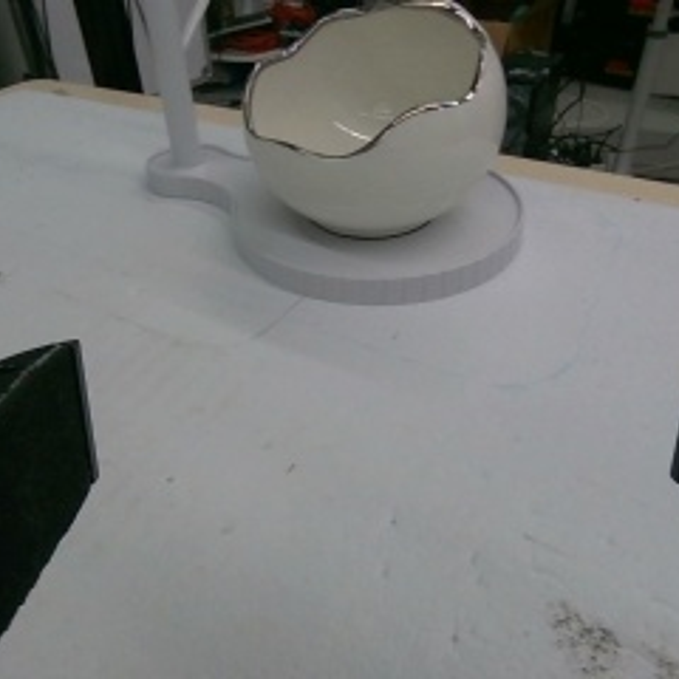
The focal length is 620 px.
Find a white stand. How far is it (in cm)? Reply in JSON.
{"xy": [428, 264], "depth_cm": 30.7}
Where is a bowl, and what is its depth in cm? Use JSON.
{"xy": [372, 106], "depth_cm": 35.9}
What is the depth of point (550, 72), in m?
1.67
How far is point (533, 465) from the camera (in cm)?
22.3
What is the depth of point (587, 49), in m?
2.47
